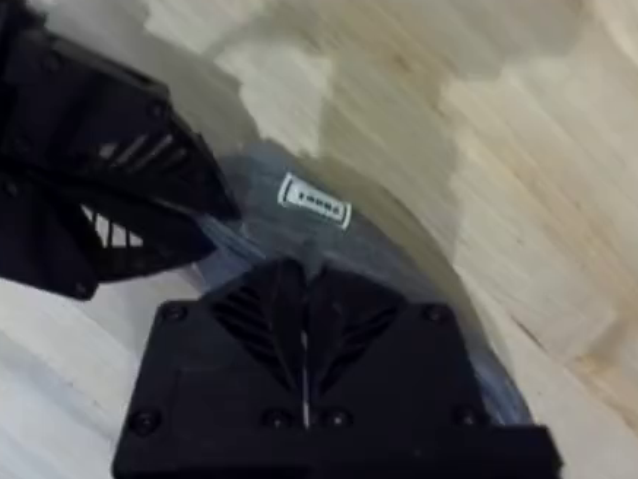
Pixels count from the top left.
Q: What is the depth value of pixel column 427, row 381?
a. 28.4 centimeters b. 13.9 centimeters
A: b
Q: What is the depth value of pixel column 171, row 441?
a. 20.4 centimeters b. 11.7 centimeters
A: b
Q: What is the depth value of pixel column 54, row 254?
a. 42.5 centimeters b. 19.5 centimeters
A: b
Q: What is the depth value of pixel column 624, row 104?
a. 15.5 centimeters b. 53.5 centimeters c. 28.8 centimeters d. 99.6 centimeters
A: c
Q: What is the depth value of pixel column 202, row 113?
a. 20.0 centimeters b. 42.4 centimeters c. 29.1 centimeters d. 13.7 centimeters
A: c
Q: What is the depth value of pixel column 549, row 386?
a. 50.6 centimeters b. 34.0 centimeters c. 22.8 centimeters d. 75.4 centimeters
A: b
